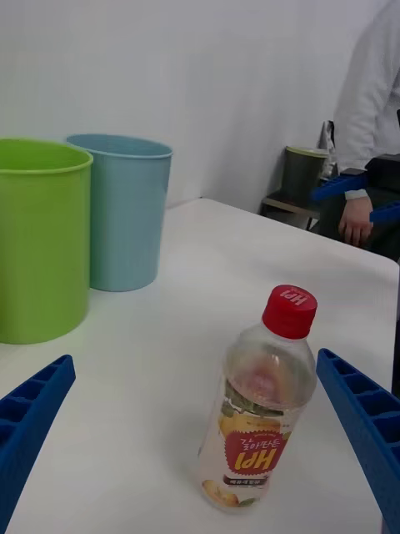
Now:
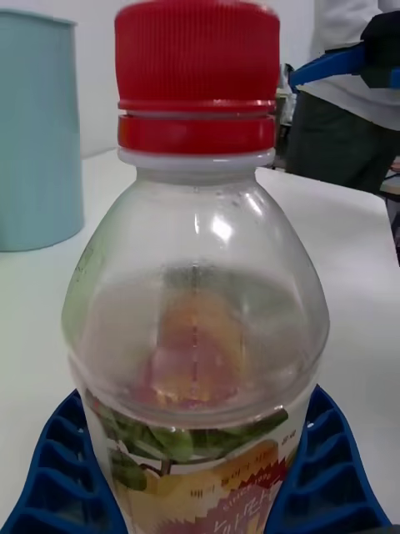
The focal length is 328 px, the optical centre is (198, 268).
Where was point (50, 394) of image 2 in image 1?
[146, 388]
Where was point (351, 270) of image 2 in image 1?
[354, 327]
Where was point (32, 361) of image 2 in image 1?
[134, 367]
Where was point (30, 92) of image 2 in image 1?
[143, 197]
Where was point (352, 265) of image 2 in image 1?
[356, 323]
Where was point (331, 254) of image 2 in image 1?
[340, 313]
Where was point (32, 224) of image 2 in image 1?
[128, 274]
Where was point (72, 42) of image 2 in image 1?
[170, 163]
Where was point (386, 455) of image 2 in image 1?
[348, 451]
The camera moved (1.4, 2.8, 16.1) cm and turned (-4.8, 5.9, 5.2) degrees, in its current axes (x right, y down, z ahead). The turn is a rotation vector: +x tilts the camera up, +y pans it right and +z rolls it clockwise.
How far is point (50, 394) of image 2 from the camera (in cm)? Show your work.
In image 1: (146, 388)
Lens distortion: small
With the camera's turn undone = (146, 388) rotated by (4.8, -5.9, -5.2) degrees = (123, 365)
Shift in x = 123 - 50 = 73 px
Pixels from centre = 123 - 198 = -75 px
Depth = (focal length * move right - pixels from centre * move ahead) / shift = (328 * 1.4 - (-75) * 16.1) / 73 = (459.2 - (-1207.5)) / 73 = 1666.7 / 73 = 22.8 cm
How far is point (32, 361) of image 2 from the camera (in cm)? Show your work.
In image 1: (134, 367)
Lens distortion: small
With the camera's turn undone = (134, 367) rotated by (4.8, -5.9, -5.2) degrees = (108, 347)
Shift in x = 108 - 32 = 76 px
Pixels from centre = 108 - 198 = -90 px
Depth = (focal length * move right - pixels from centre * move ahead) / shift = (328 * 1.4 - (-90) * 16.1) / 76 = (459.2 - (-1449)) / 76 = 1908.2 / 76 = 25.1 cm
